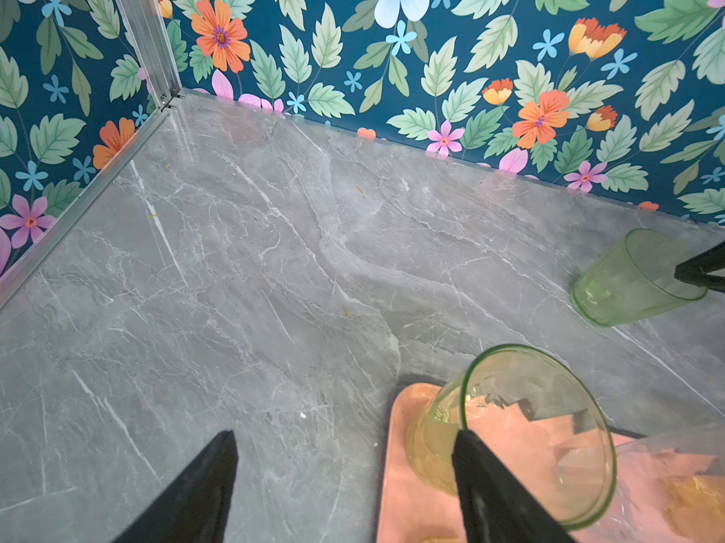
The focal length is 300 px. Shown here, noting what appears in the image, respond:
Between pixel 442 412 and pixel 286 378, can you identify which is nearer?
pixel 442 412

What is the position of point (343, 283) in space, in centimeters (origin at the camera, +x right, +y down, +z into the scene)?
(-2.4, 1.3, 35.4)

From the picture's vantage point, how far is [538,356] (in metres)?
0.185

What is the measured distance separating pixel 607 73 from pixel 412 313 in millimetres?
403

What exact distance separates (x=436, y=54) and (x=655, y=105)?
12.19 inches

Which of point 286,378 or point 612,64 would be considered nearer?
point 286,378

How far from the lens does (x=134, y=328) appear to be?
287mm

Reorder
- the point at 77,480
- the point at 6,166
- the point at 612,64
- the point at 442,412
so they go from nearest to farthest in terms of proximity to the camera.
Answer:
the point at 442,412, the point at 77,480, the point at 6,166, the point at 612,64

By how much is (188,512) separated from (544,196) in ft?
1.869

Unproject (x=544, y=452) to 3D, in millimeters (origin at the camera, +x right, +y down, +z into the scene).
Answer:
(113, 106, 195)

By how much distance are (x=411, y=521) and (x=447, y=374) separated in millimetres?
125

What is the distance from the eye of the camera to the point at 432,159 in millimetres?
504

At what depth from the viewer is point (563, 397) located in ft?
0.607

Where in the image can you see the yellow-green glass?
(509, 437)

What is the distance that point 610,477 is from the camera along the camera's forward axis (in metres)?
0.157

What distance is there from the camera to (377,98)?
48.9 cm

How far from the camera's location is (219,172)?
41.0cm

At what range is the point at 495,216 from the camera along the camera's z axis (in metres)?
0.459
